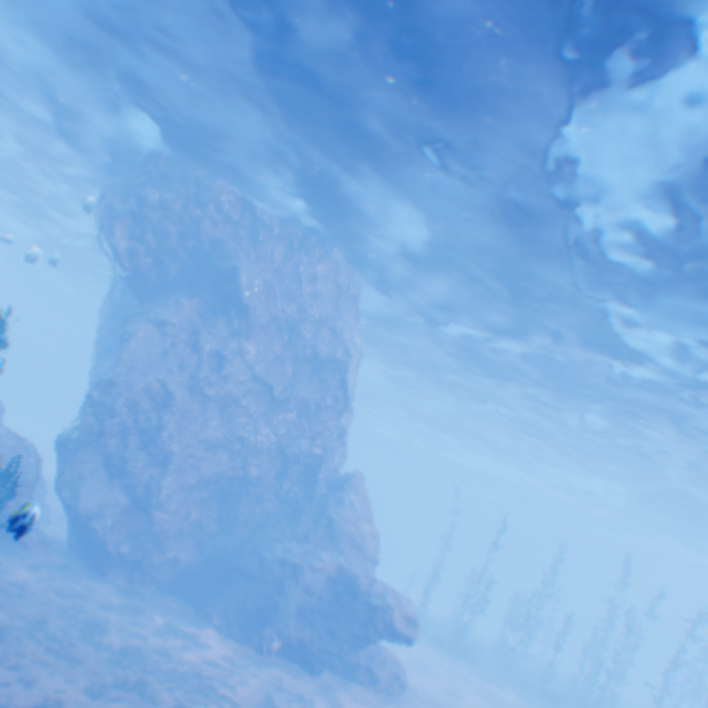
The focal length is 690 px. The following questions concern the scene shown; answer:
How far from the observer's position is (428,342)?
30.9 metres

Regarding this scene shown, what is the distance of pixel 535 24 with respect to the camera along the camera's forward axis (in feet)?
38.6

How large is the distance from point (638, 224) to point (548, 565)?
24.4 metres

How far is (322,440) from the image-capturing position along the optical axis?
22911mm

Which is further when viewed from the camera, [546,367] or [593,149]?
[546,367]

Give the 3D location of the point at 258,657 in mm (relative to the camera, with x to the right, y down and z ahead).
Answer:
(-2583, 8171, 17383)

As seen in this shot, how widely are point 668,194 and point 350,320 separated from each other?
494 inches

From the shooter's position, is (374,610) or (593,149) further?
(374,610)

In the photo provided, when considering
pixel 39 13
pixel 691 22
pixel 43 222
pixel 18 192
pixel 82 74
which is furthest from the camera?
pixel 43 222

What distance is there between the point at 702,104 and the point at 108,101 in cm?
1562

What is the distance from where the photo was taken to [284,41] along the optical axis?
1461 cm

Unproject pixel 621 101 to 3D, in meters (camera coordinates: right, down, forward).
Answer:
(4.41, -4.13, 12.65)

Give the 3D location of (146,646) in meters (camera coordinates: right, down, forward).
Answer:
(-4.67, 6.61, 14.38)

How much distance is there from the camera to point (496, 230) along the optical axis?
18686 millimetres

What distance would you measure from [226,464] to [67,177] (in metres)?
15.6

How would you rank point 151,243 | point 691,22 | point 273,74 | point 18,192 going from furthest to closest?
point 18,192
point 151,243
point 273,74
point 691,22

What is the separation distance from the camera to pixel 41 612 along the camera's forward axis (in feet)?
44.8

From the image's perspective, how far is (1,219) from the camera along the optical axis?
43102 mm

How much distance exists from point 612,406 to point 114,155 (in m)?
21.5

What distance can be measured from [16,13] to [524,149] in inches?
514

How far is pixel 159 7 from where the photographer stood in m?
15.1

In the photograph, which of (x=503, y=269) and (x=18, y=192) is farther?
(x=18, y=192)

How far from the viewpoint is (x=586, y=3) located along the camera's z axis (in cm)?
1104
